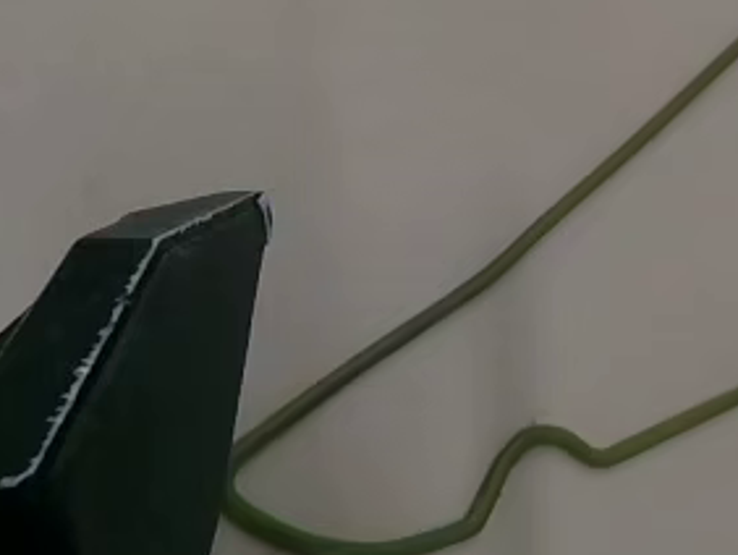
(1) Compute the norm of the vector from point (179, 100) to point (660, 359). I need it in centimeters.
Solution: 13.8cm
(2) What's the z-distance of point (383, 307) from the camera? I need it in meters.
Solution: 0.238m
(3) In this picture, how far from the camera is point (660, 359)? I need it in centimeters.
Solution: 26.7cm
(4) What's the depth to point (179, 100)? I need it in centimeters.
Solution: 22.4cm
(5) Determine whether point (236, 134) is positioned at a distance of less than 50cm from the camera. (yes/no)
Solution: yes
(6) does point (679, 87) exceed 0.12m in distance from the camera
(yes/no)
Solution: yes
